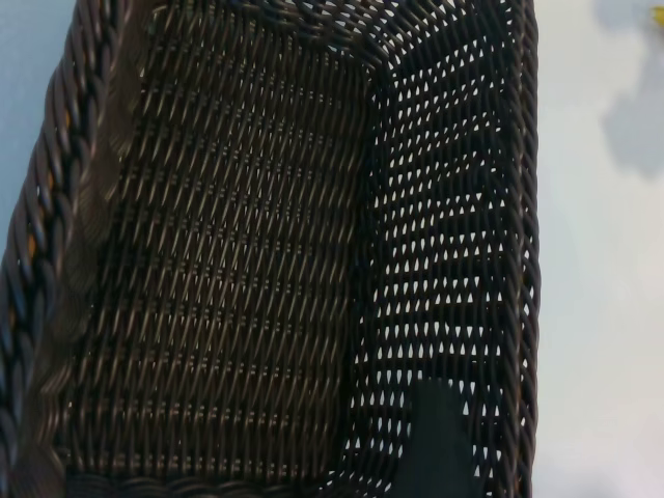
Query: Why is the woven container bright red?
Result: It isn't red; it's dark brown.
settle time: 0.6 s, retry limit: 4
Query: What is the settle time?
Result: 0.6 s
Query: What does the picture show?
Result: It shows a close view down into an empty dark brown woven basket on a pale surface, with a dark shape at the bottom edge that may be part of the gripper.
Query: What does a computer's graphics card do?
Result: It produces the images that are shown on the screen.
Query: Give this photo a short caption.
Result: Inside of a dark woven basket
Query: Tell me the depth offset from the basket wall located at <457, 208> to the point at <609, 79>. Measure in inches.
Result: 6.9
Query: camera to the point at <26, 105> distance pls
Measure in inches.
Result: 8.9
Query: Which is closest to the camera between the point at <332, 146> and the point at <628, 212>?
Result: point at <332, 146>
